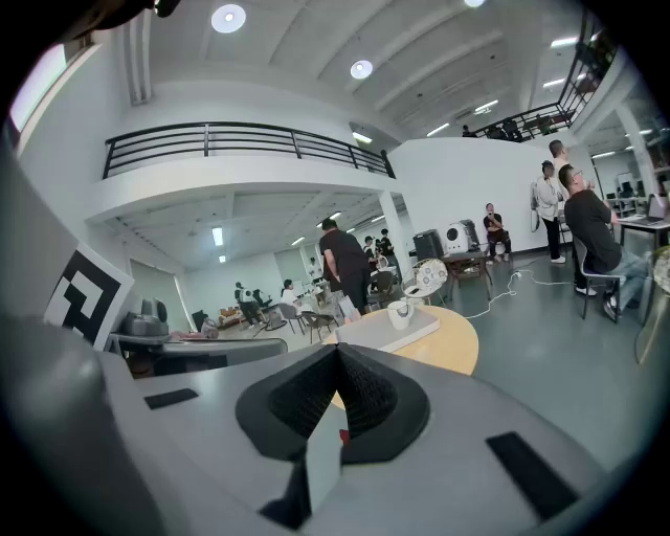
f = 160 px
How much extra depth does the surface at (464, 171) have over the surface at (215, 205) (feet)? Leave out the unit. 2.0
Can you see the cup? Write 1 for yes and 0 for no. 1
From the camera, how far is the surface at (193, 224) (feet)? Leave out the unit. 7.8
